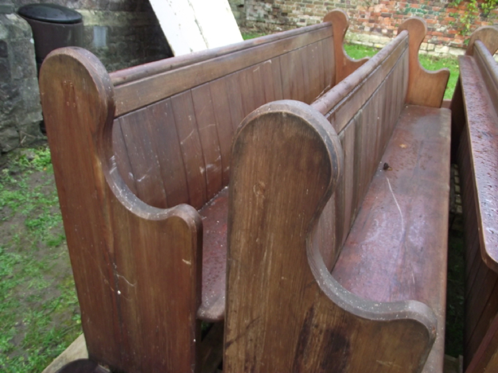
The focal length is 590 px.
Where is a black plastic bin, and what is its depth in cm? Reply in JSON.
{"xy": [53, 28], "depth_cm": 404.4}
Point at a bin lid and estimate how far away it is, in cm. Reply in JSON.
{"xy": [50, 13], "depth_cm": 405.7}
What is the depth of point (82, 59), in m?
1.964
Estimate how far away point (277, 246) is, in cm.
194.1
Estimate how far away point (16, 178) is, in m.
3.805
